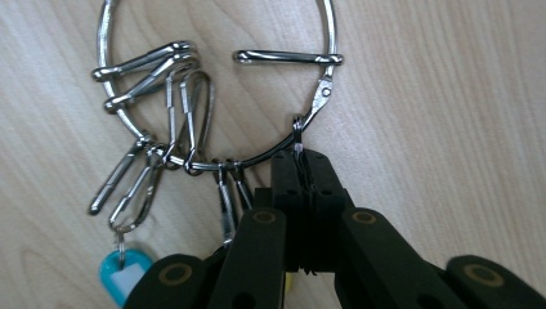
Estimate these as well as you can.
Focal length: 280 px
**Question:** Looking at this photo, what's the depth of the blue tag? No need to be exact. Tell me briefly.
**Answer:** 11 centimeters.

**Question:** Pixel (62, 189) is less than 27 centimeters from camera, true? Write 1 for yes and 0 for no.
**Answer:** 1

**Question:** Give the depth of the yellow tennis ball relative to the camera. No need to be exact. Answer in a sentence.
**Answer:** There isn't a yellow tennis ball in this view.

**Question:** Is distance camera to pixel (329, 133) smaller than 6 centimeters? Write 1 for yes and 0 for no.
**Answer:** 0

